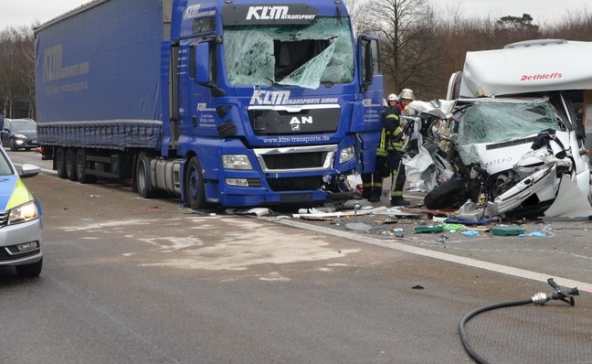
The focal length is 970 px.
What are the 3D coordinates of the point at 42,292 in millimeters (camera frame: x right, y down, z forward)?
(-2411, 1047, 9186)

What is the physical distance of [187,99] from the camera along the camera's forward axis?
16880 mm

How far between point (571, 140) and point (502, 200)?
6.14 feet

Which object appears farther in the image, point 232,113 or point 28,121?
point 28,121

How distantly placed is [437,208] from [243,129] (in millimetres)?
3362

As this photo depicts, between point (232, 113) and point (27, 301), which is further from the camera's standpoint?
point (232, 113)

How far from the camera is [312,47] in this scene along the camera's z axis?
16512 millimetres

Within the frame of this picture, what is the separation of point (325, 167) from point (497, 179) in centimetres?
304

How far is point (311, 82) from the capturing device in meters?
16.3

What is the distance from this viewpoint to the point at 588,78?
16.7 metres

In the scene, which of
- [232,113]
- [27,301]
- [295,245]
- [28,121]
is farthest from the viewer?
[28,121]

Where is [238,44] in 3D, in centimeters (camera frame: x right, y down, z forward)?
(-94, -226, 1601)

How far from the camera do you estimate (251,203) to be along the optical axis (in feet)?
52.5

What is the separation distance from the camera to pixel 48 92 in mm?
26900

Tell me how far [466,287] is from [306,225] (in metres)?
5.59

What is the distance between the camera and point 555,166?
14.1m

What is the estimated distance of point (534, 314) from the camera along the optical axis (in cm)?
815

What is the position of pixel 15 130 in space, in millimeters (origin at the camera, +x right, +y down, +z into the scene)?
(-13934, -2571, 48035)

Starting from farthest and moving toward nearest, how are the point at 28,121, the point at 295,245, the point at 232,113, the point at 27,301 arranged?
1. the point at 28,121
2. the point at 232,113
3. the point at 295,245
4. the point at 27,301

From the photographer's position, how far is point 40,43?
91.9 ft

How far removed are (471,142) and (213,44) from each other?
443 centimetres

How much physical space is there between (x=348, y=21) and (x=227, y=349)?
35.5 feet

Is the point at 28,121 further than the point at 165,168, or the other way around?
the point at 28,121
